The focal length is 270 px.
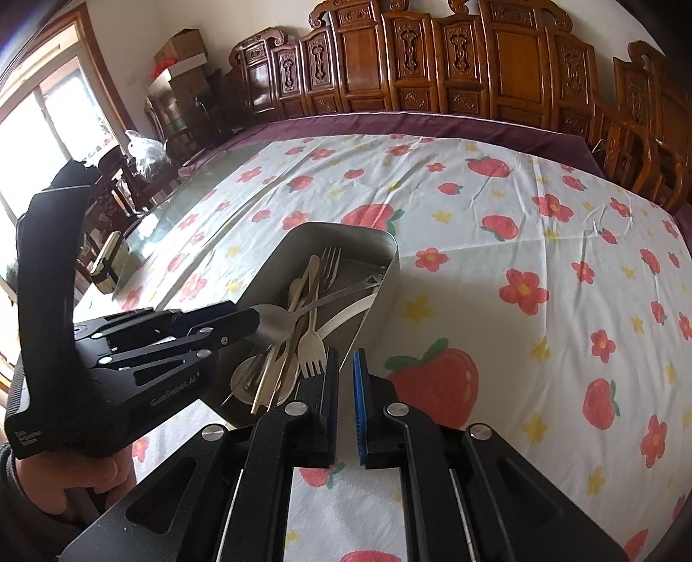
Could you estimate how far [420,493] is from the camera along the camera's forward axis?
0.151ft

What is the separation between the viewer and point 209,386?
0.332ft

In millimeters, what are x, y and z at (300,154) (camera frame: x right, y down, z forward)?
(-103, -324, 563)

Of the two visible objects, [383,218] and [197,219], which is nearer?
[383,218]

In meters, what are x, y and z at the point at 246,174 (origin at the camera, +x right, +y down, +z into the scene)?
(-0.237, -0.284, 0.573)

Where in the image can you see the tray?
(390,261)

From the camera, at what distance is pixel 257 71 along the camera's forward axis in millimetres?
1168

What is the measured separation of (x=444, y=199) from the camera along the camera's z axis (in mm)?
342

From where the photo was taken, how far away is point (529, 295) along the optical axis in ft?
0.740

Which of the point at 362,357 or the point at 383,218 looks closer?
the point at 362,357

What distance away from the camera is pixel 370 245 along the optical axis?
0.880 feet

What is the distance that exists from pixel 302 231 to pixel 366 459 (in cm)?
25.3

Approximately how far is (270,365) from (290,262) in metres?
0.123

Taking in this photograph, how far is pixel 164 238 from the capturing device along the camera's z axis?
50.1 cm

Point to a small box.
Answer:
(106, 262)

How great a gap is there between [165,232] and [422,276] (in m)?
0.576

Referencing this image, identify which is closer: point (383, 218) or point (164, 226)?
point (383, 218)

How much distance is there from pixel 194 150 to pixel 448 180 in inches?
66.34

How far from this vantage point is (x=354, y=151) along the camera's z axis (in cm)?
49.7
